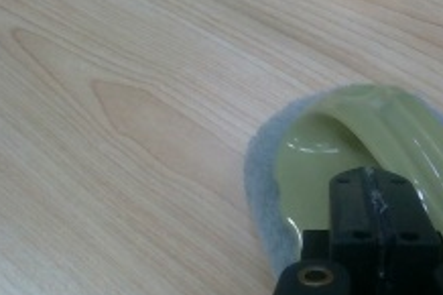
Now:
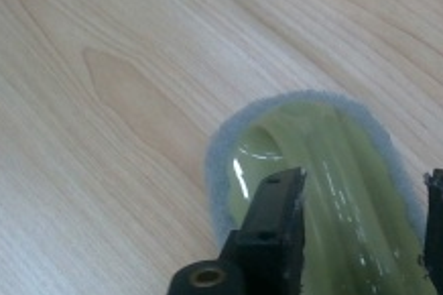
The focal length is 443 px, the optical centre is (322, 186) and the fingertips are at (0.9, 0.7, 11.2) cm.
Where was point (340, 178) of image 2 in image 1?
[438, 157]
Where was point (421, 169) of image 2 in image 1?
out of view
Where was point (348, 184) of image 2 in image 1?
out of view
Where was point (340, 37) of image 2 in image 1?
[370, 38]
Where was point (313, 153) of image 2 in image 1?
[395, 129]
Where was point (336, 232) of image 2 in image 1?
out of view
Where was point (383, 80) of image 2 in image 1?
[425, 74]
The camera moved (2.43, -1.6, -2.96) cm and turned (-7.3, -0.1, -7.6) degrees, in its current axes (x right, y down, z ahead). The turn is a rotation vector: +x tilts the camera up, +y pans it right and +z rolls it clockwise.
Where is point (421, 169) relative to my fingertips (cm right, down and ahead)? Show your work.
Match in image 1: out of view, so can't triangulate
Depth ≈ 20.4 cm
Right of the camera = (x − centre x) × depth / focal length = (421 − 322) × 20.4 / 443 = 4.6 cm
Down from the camera = (y − centre y) × depth / focal length = (169 − 186) × 20.4 / 443 = -0.8 cm
Offset = (right, down, depth) − fingertips = (4.6, -0.8, 20.4) − (0.9, 0.7, 11.2) = (3.7, -1.5, 9.2) cm
Would the fingertips close on that exact spot? no
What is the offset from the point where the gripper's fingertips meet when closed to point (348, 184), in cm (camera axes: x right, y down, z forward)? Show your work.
Match in image 1: out of view, so can't triangulate
Depth ≈ 15.0 cm
Right of the camera = (x − centre x) × depth / focal length = (348 − 322) × 15.0 / 443 = 0.9 cm
Down from the camera = (y − centre y) × depth / focal length = (184 − 186) × 15.0 / 443 = -0.1 cm
Offset = (right, down, depth) − fingertips = (0.9, -0.1, 15.0) − (0.9, 0.7, 11.2) = (0.0, -0.8, 3.8) cm
Would the fingertips close on that exact spot? no
